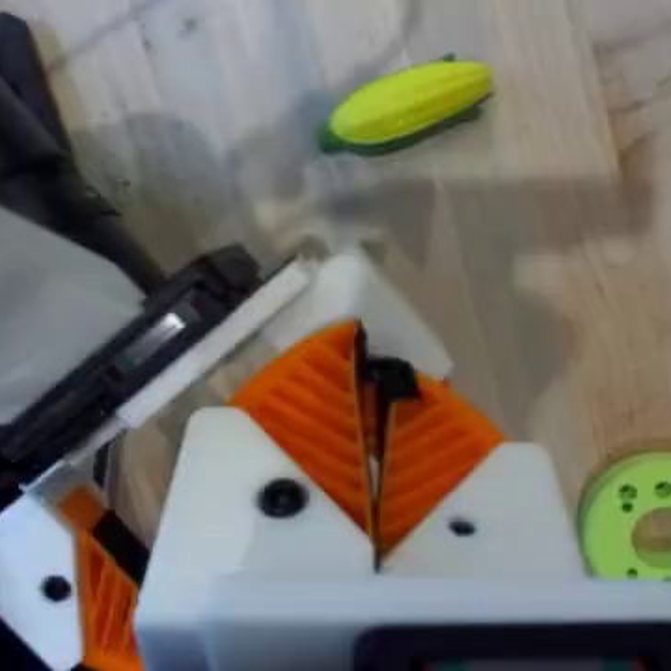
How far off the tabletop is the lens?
38.3 cm
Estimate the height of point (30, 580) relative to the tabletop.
18.3 cm
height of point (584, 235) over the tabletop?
0.0 cm
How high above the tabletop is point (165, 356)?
19.3 cm
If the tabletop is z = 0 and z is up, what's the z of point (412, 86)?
2.7 cm
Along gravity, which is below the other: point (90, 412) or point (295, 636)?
Point (90, 412)
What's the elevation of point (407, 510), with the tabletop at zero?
27.6 cm
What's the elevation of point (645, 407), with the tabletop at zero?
0.0 cm
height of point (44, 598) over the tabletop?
18.3 cm
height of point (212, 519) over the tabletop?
28.5 cm
